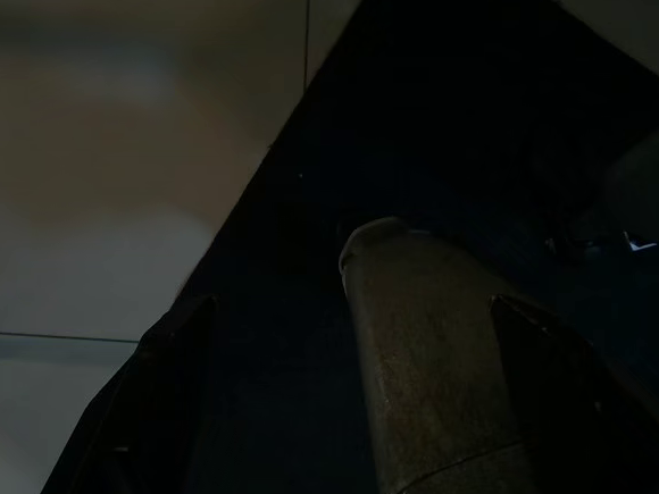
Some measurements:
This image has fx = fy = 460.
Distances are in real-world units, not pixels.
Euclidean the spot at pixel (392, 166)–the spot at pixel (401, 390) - 513 millimetres
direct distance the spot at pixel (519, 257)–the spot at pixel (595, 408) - 594 millimetres
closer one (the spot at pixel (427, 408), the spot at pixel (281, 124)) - the spot at pixel (427, 408)
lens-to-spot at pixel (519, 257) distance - 623 millimetres
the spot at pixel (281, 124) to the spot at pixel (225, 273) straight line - 214 millimetres
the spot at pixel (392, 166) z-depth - 612 millimetres
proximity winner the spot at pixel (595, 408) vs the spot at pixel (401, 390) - the spot at pixel (595, 408)
